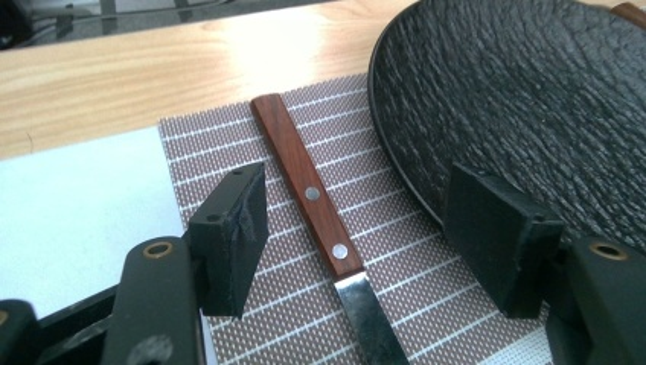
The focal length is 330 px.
Identify whichever of the knife at pixel (x=380, y=345) and the wooden handle at pixel (x=270, y=111) lies farther from the camera. Answer: wooden handle
Tell me if the wooden handle at pixel (x=270, y=111) is wider than 3.2 cm. (yes/no) Answer: No
